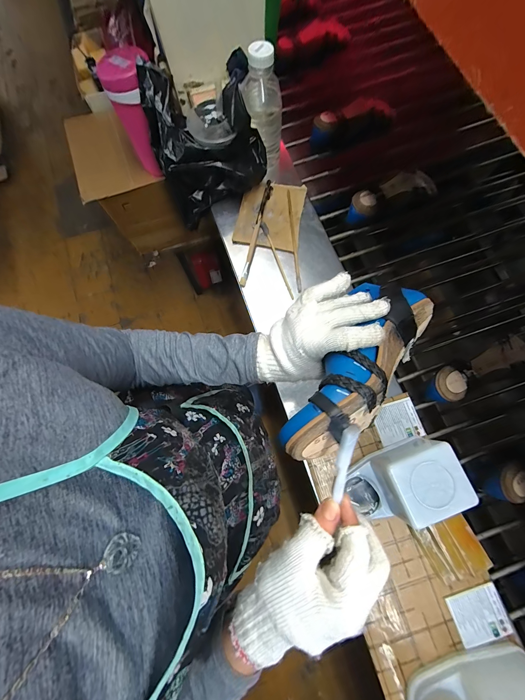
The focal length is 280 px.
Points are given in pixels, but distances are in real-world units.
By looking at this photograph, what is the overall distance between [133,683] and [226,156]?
28.94 inches

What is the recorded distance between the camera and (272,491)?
449 mm

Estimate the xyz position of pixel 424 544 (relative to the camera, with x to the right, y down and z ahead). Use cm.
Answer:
(27.9, 33.4, 47.9)

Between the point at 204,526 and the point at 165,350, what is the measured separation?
224 mm

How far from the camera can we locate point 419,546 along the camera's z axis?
484 millimetres

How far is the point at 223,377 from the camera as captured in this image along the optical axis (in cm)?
35.3

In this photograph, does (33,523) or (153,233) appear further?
(153,233)

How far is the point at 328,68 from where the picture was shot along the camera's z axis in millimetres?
865

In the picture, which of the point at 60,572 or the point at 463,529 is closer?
the point at 60,572

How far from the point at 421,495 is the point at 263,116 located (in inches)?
31.08

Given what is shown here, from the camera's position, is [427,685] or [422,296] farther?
[427,685]

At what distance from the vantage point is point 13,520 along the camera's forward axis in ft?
0.461

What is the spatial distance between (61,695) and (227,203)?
0.777m

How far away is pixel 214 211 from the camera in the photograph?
2.280 ft

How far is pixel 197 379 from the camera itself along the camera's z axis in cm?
35.8

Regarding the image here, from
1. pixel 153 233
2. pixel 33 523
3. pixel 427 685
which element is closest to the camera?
pixel 33 523

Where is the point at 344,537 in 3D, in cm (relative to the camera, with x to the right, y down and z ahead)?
(6.6, 15.0, 22.3)

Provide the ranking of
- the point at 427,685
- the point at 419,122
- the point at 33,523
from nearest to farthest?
the point at 33,523
the point at 427,685
the point at 419,122

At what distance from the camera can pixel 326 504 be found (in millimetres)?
240

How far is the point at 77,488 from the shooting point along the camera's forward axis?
0.566ft

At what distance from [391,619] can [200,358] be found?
0.543 metres

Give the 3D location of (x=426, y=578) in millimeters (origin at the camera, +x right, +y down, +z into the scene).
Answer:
(282, 393, 477)

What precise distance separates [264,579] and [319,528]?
6.1 centimetres
